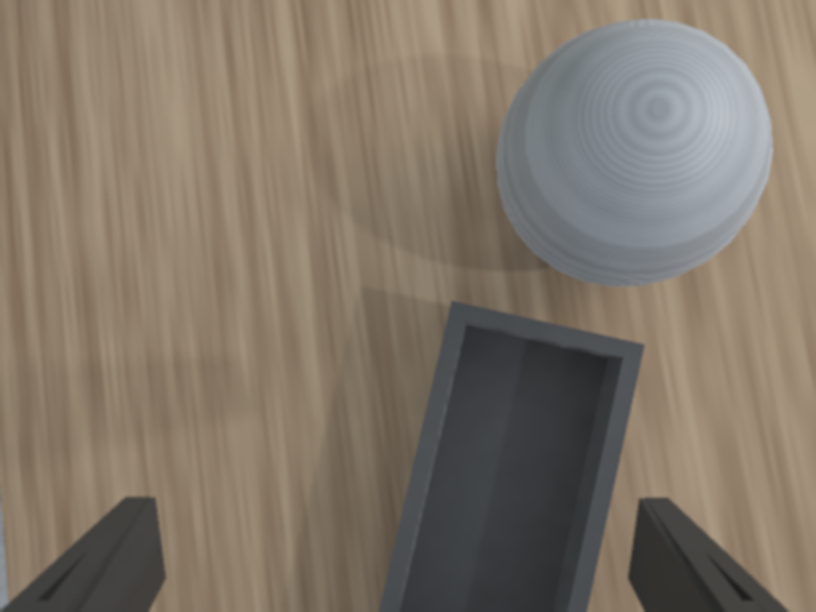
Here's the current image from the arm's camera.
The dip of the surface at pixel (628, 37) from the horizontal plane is 38°.
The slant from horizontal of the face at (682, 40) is 36°.
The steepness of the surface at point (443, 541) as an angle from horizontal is 0°.
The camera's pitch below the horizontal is 82°.
